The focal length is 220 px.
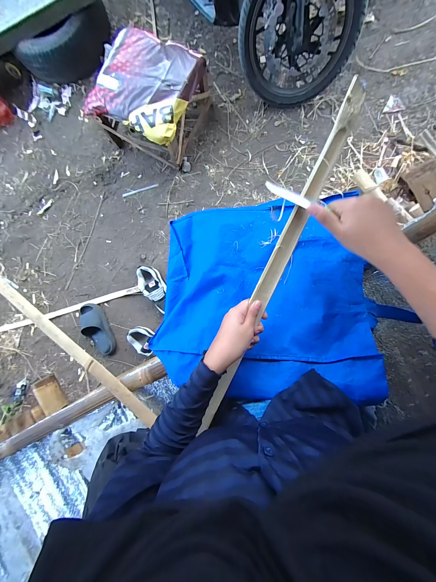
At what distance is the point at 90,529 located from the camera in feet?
0.615

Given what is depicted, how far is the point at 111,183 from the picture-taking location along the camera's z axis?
1280 mm

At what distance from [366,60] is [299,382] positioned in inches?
62.64

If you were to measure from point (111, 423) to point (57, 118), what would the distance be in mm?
1753

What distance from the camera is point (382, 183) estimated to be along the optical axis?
1044mm

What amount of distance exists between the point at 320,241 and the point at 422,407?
0.461 meters

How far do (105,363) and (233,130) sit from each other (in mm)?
1426

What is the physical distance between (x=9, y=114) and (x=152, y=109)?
114.4 cm

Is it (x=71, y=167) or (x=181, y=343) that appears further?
(x=71, y=167)

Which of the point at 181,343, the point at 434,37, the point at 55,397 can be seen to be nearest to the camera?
the point at 181,343

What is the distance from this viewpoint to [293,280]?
430mm

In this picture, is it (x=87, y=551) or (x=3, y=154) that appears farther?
(x=3, y=154)

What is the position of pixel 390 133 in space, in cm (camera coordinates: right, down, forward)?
(83.7, -76.4, 107.2)

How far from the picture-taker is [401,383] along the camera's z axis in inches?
20.21

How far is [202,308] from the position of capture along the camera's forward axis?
465mm

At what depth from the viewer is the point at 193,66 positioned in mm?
968

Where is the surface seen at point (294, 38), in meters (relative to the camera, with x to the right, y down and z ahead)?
(0.317, -1.040, 0.912)

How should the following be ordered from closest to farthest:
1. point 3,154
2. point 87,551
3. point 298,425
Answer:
point 87,551 < point 298,425 < point 3,154

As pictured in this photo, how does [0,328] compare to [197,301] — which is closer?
[197,301]

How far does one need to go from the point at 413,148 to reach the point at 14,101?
2.319 meters

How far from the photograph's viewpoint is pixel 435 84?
1030 millimetres

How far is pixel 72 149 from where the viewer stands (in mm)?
1325

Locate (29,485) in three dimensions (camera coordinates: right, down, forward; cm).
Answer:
(-57.8, 59.6, 67.7)
